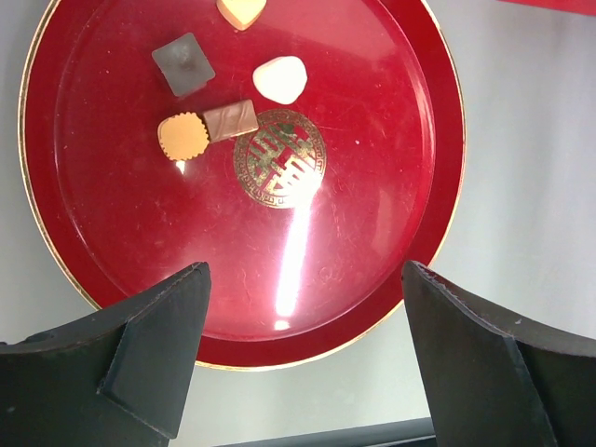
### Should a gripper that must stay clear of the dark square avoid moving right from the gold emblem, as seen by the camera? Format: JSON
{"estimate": "no"}

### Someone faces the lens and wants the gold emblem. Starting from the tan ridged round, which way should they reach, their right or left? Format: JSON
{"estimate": "left"}

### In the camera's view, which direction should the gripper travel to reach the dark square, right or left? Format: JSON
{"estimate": "left"}

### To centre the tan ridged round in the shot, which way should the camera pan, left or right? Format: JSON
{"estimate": "left"}

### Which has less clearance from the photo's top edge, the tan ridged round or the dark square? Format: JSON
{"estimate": "the dark square"}

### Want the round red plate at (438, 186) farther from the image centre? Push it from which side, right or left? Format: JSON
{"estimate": "left"}

